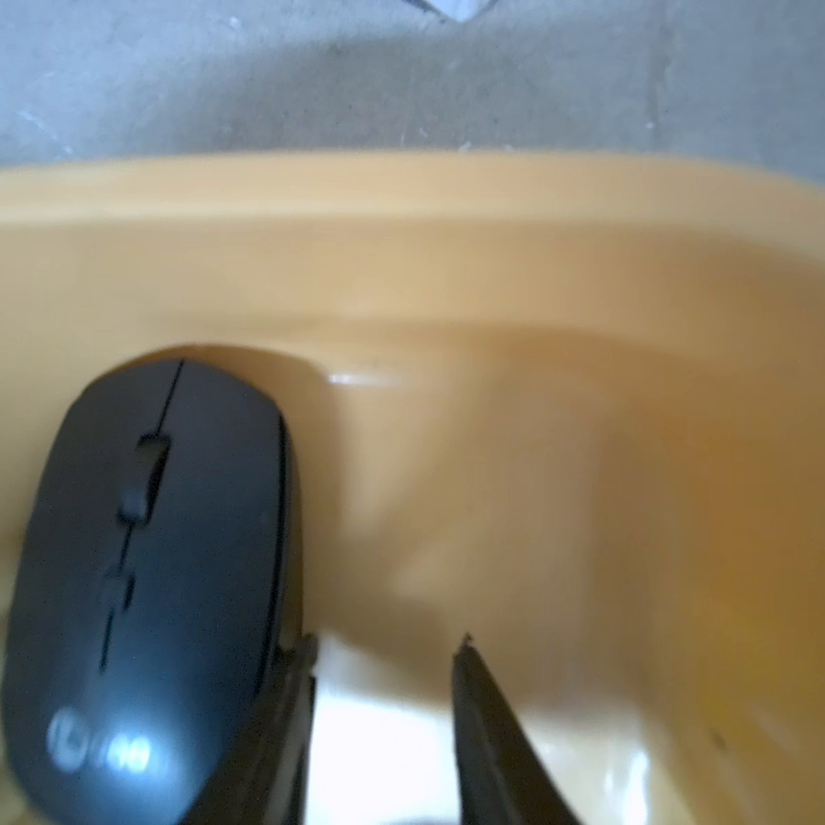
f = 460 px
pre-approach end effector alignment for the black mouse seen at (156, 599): Left 4.1 cm; up 2.1 cm
